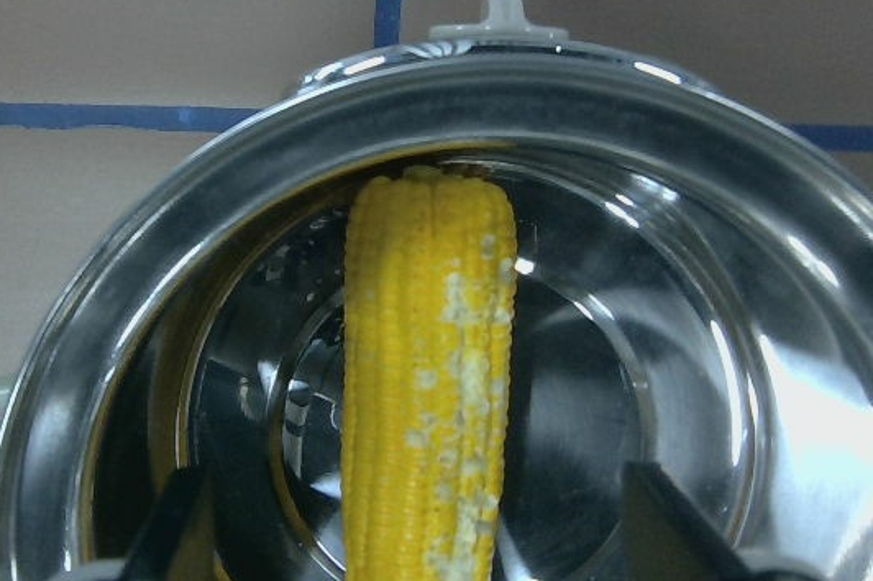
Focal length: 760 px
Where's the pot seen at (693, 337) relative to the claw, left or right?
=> right
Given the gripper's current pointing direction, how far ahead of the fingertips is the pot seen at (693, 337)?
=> 8.8 cm
